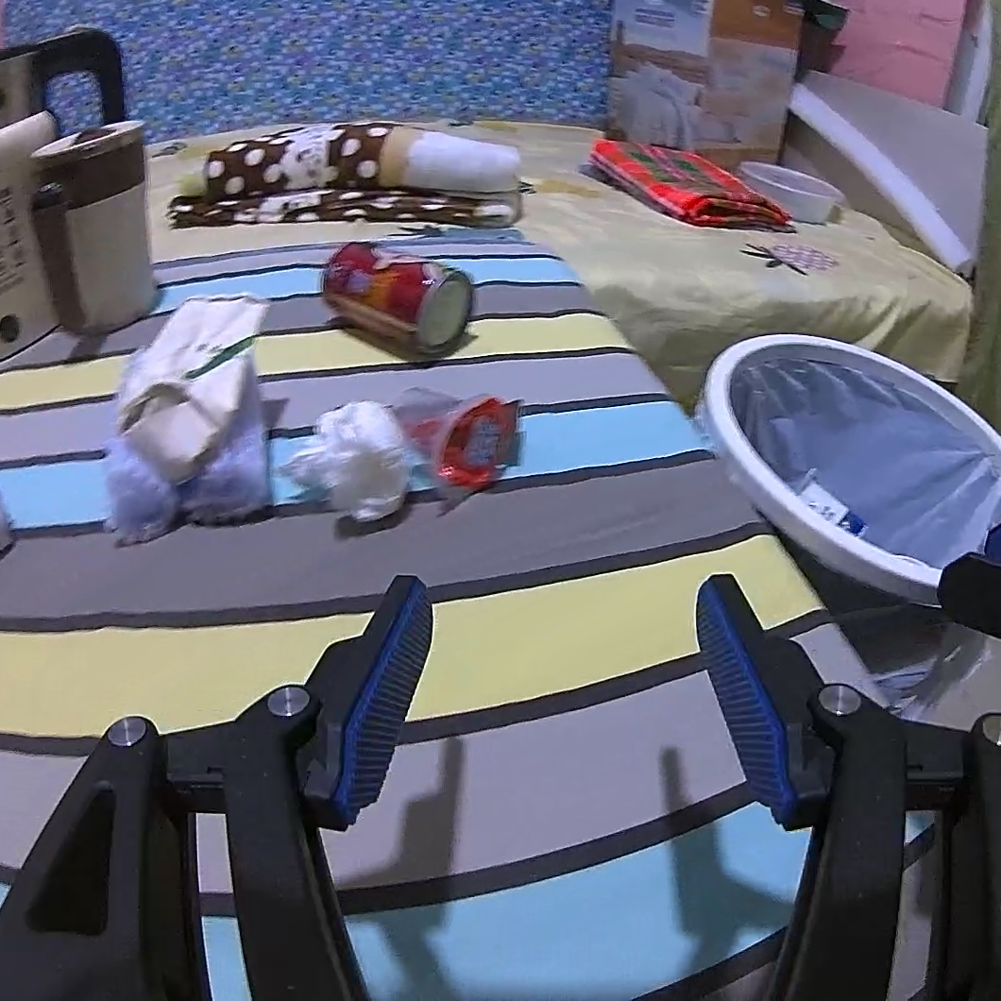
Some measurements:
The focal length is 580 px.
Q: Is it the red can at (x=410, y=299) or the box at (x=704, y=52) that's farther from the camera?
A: box
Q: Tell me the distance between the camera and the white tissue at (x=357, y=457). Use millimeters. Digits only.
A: 200
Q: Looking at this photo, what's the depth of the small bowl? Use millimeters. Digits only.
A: 1058
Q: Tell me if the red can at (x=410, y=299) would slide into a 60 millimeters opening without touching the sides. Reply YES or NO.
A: YES
